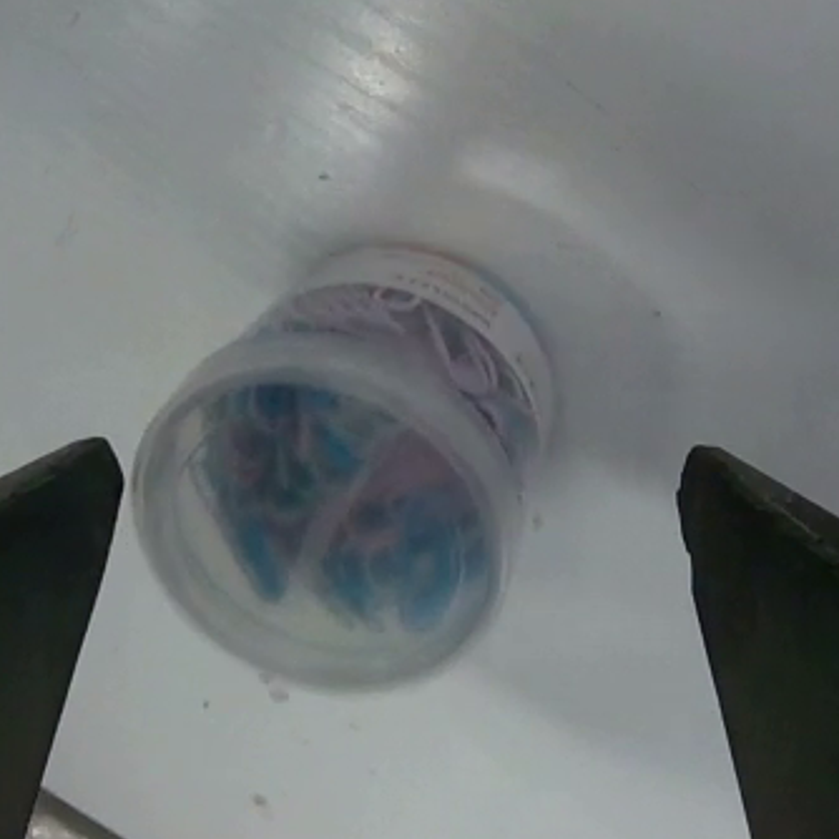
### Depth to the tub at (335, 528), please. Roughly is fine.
15cm

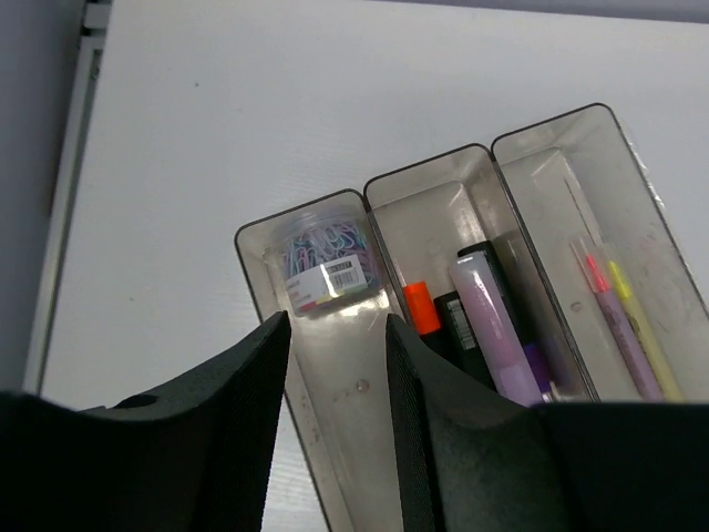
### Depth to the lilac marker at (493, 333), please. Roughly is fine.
27cm

